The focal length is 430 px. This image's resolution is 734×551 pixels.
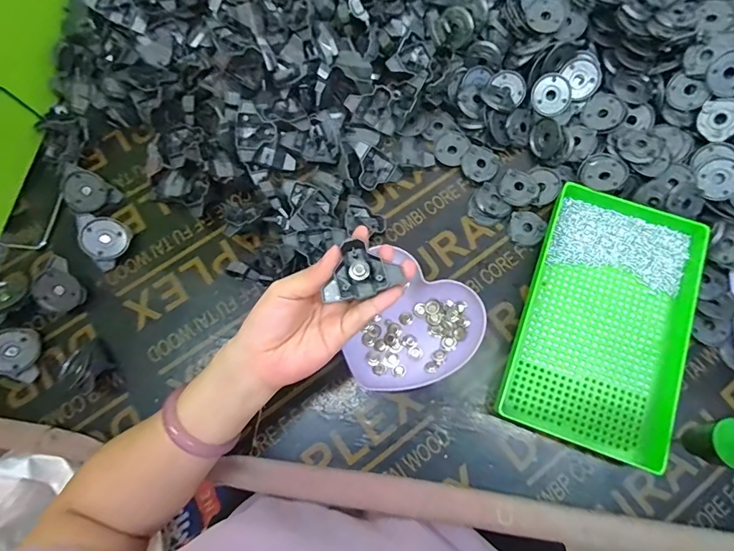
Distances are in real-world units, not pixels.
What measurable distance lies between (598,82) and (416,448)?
0.430 metres

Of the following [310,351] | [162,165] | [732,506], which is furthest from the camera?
[162,165]

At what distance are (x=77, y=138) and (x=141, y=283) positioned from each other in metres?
0.185

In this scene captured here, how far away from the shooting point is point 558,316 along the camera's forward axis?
1.361 ft

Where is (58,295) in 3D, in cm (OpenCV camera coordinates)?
(-30.7, 2.1, 46.0)

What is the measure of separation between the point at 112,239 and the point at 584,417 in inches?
20.00

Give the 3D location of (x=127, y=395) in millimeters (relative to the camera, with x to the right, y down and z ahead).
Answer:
(-232, 118, 442)

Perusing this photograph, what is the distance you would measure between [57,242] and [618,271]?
60.4 cm

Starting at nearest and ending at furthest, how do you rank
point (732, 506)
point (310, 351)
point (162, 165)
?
point (310, 351) → point (732, 506) → point (162, 165)

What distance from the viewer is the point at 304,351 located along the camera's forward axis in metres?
0.326

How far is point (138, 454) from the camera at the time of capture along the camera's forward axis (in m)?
0.354

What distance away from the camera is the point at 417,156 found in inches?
18.71

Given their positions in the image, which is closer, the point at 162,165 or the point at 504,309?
the point at 504,309

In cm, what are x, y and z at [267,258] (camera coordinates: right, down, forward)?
(-10.2, -1.8, 46.0)

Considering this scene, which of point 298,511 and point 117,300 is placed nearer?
point 298,511

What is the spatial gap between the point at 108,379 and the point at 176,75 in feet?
1.152

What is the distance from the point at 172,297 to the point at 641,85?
0.548 metres

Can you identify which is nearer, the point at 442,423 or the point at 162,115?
the point at 442,423

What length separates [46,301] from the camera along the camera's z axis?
46.1cm

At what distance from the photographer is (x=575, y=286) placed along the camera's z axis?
0.421 metres

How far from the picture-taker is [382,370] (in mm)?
424

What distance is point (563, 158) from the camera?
44.8 centimetres

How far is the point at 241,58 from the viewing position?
0.473m
